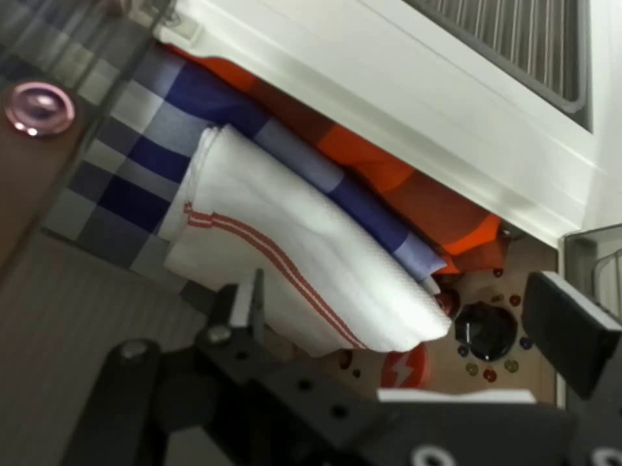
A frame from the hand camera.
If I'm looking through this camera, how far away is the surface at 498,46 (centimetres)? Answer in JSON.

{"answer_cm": 22.9}

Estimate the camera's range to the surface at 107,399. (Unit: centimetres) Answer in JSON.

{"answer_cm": 9.1}

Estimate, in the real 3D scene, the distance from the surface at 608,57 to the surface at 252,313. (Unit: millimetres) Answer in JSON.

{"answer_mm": 254}

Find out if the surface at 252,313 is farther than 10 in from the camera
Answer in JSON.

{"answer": false}

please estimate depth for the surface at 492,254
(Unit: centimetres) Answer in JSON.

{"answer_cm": 22.9}

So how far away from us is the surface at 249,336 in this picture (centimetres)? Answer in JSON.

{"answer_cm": 11.6}

